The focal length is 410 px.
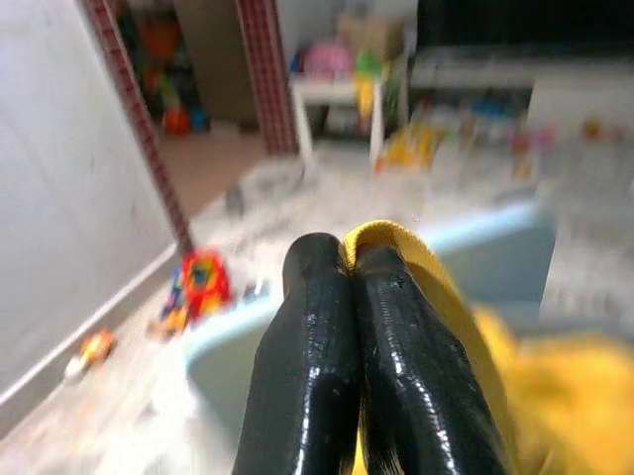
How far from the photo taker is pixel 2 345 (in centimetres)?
94.4

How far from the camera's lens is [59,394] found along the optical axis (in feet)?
3.417

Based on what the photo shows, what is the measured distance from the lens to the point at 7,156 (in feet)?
2.953

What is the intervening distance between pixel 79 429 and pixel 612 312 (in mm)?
1360

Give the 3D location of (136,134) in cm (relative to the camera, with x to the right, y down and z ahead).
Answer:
(-54.2, -30.6, 118.1)

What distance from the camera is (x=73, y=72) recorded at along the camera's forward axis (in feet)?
3.316

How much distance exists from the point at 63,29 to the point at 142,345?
84.5cm

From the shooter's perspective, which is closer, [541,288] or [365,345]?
[365,345]

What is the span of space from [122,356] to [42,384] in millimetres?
189

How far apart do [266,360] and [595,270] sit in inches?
53.68

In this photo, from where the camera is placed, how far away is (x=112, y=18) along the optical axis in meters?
1.048

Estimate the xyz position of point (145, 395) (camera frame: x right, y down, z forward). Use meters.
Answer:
(-0.442, 0.399, 1.014)

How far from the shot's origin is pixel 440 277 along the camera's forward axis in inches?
4.12

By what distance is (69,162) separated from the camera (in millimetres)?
1030

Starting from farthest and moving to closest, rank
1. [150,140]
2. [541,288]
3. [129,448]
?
[150,140] > [129,448] > [541,288]

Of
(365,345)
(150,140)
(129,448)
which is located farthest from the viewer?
(150,140)

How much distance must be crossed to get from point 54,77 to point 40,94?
0.194 ft

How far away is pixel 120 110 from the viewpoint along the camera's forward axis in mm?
1142

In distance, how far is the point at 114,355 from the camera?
1.125m

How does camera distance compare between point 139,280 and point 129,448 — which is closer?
point 129,448

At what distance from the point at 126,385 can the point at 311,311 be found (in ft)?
3.815

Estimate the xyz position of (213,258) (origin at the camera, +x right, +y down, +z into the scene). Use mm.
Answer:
(-328, 65, 1241)

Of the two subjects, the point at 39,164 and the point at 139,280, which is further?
the point at 139,280
